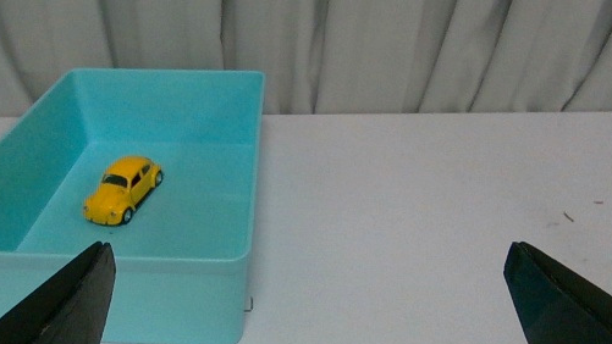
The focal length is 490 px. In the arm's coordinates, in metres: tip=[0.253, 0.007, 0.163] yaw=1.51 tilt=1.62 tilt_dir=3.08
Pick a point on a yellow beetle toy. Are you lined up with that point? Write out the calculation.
Yellow beetle toy: at (122, 189)
Going straight down, the gripper lands: below the image
Error right in the image ≈ -0.134 m
Error up in the image ≈ 0.315 m
Image right, in the arm's axes = (cos(yaw), sin(yaw)) = (cos(1.51), sin(1.51)) = (0.061, 0.998)
Image up, in the arm's axes = (-sin(yaw), cos(yaw)) = (-0.998, 0.061)
Move = error right × image right + error up × image up = -0.134 × (0.061, 0.998) + 0.315 × (-0.998, 0.061) = (-0.323, -0.115) m
New position = tip + move = (0.253, 0.007) + (-0.323, -0.115) = (-0.070, -0.108) m
Distance to move = √((-0.323)² + (-0.115)²) = 0.343 m
Lined up (within 0.02 m)? 0.343 ≥ 0.02, so no
